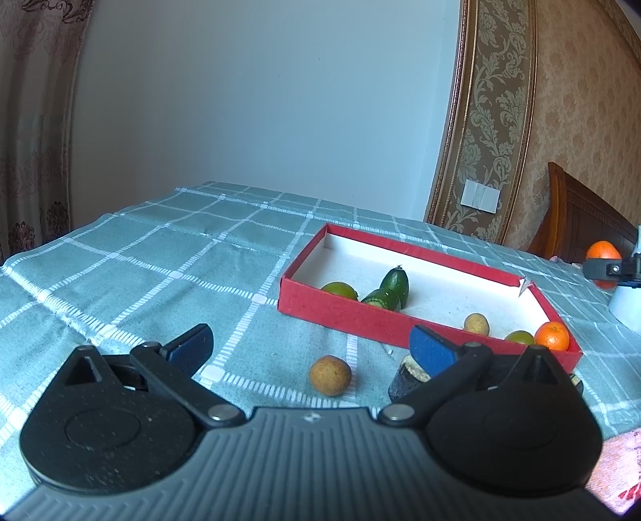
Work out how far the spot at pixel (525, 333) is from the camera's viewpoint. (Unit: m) 0.221 meters
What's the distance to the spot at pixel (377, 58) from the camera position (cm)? 75.9 centimeters
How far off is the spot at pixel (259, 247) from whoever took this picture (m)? 0.381 meters
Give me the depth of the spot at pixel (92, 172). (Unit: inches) 30.4 inches
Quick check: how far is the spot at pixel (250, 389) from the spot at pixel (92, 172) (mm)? 986 millimeters
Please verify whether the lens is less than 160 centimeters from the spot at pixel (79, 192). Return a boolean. True
